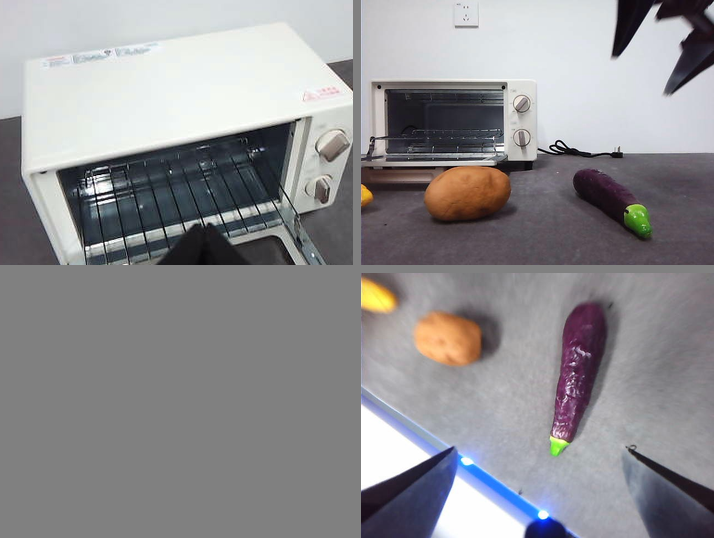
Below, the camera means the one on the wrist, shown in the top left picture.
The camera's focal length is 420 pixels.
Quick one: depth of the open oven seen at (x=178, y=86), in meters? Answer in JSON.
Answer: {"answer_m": 0.482}
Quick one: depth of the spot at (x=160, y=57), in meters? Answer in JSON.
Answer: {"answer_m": 0.536}
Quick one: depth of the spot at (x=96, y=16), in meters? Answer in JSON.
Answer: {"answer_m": 0.723}
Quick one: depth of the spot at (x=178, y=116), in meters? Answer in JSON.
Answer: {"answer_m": 0.438}
